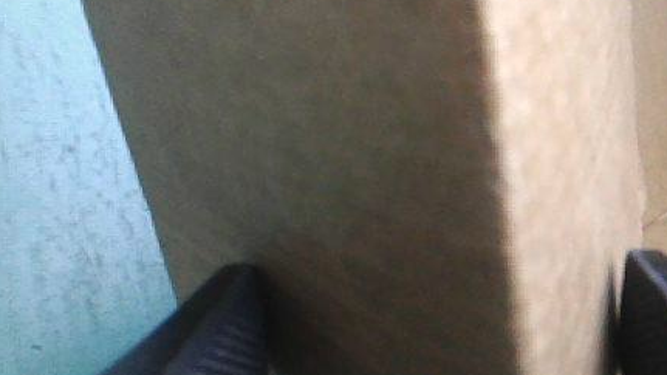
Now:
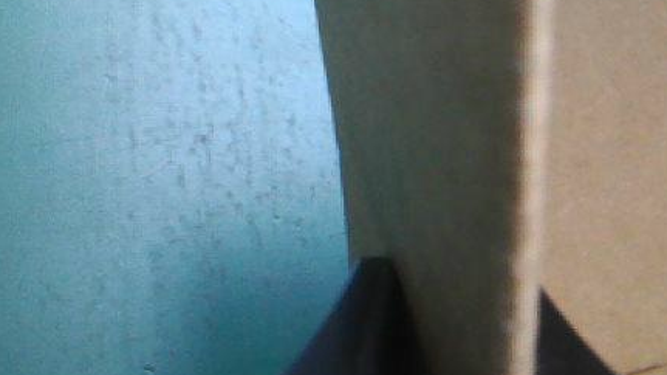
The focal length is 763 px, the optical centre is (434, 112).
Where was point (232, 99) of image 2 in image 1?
[96, 113]
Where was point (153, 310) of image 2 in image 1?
[34, 300]
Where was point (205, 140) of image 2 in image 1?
[72, 150]
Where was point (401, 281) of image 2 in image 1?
on the gripper
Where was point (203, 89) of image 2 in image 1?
[67, 106]
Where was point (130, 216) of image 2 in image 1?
[6, 221]
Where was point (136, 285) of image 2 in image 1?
[16, 280]
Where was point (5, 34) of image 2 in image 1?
out of view
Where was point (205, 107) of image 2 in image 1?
[70, 122]
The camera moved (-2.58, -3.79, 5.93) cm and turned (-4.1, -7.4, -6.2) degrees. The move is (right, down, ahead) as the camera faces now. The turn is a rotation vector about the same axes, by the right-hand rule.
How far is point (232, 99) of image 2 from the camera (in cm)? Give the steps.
Match in image 1: (96, 113)
Lens distortion: small
With the camera's turn undone = (96, 113) rotated by (4.1, 7.4, 6.2) degrees = (212, 30)
Parallax in y = 30 - 99 = -69 px
Pixels from centre = 30 - 112 = -82 px
Depth = (focal length * move down - pixels from centre * move ahead) / parallax = (763 * (-3.79) - (-82) * 5.93) / (-69) = (-2891.77 - (-486.26)) / (-69) = -2405.51 / (-69) = 34.9 cm
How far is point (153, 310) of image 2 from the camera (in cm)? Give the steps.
Match in image 1: (34, 300)
Lens distortion: small
With the camera's turn undone = (34, 300) rotated by (4.1, 7.4, 6.2) degrees = (143, 198)
Parallax in y = 198 - 310 = -112 px
Pixels from centre = 198 - 112 = 86 px
Depth = (focal length * move down - pixels from centre * move ahead) / parallax = (763 * (-3.79) - 86 * 5.93) / (-112) = (-2891.77 - 509.98) / (-112) = -3401.75 / (-112) = 30.4 cm
